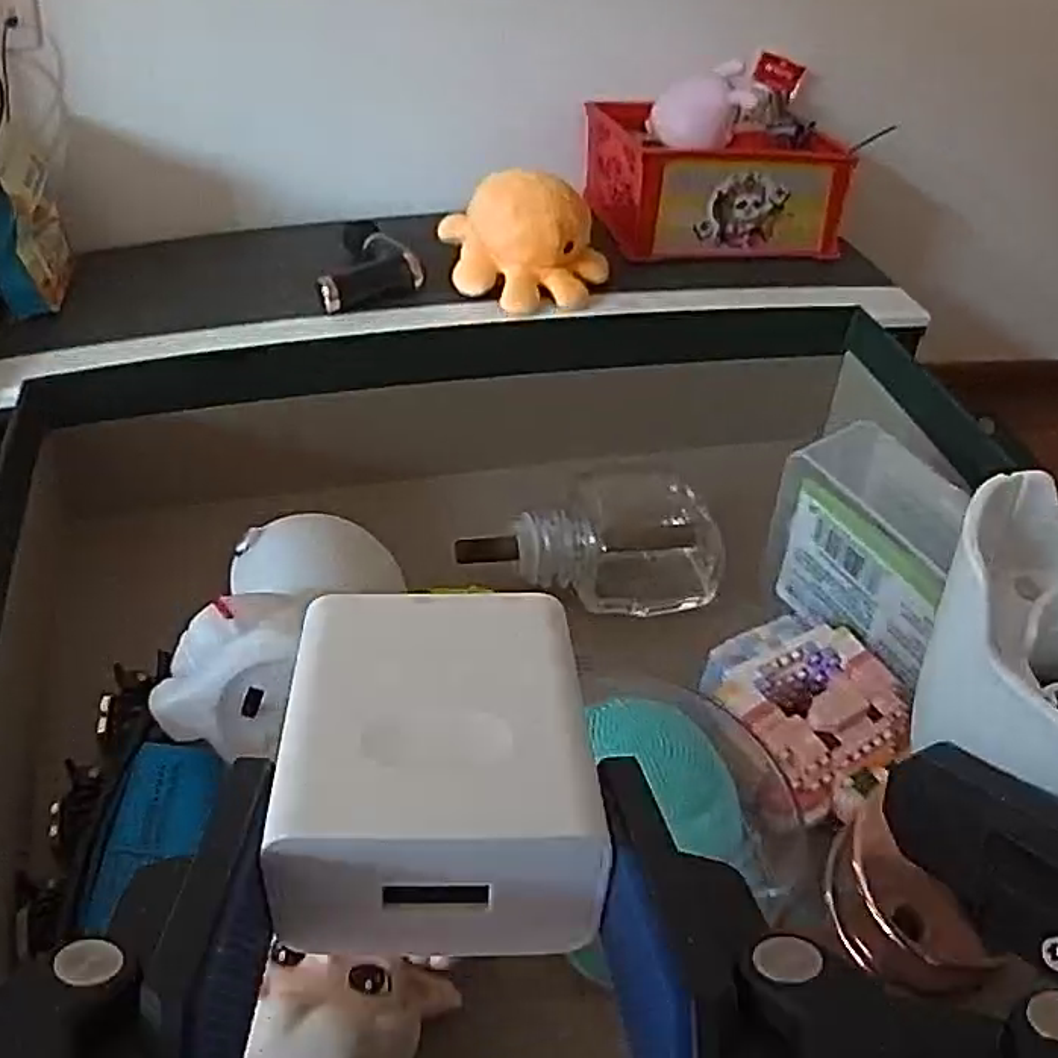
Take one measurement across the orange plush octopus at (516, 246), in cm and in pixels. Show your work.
Real size ≈ 17.1 cm
Endpoints: (451, 263), (593, 227)
Apparent size = sqrt((593 - 451)^2 + (263 - 227)^2) = 146 px
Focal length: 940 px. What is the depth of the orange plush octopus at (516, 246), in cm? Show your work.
Distance = focal length * real size / apparent size = 940 * 17.1 / 146 = 110.1 cm
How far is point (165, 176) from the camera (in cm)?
117.2
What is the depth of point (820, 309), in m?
0.30
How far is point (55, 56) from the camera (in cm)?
102.9
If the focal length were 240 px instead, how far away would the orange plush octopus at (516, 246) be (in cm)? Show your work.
Distance = focal length * real size / apparent size = 240 * 17.1 / 146 = 28.1 cm
